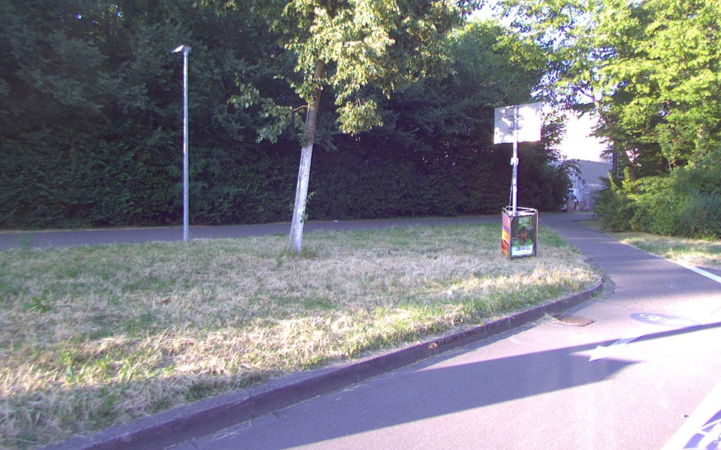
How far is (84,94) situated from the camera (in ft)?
41.7

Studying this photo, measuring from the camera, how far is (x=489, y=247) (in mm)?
11297

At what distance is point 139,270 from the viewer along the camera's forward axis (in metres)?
6.73

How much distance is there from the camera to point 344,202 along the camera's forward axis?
20.8m

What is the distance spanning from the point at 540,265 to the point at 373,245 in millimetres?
3821

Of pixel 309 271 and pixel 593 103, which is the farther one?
pixel 593 103

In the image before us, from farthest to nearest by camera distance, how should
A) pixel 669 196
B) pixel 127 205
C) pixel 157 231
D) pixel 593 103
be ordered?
1. pixel 593 103
2. pixel 669 196
3. pixel 127 205
4. pixel 157 231

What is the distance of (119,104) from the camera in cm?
1351

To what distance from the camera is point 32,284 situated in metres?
5.60

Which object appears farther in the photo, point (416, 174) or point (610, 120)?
point (416, 174)

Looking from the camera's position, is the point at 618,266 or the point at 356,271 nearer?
the point at 356,271

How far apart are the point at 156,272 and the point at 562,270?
22.7 ft

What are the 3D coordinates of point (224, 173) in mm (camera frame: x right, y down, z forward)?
(-4959, -1792, 16751)

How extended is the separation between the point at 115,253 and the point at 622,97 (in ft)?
71.1

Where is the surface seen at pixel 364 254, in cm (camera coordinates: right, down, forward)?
(7, 57, 968)

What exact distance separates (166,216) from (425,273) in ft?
42.5

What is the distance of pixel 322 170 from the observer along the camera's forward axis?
2025 centimetres

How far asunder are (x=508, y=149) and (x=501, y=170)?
1695 mm

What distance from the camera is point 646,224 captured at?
18072 millimetres

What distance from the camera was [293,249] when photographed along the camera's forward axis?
8754 mm

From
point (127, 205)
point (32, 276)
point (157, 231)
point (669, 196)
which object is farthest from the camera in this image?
point (669, 196)

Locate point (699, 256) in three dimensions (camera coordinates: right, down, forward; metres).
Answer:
(7.83, 0.69, 11.37)

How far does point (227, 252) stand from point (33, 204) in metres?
8.63
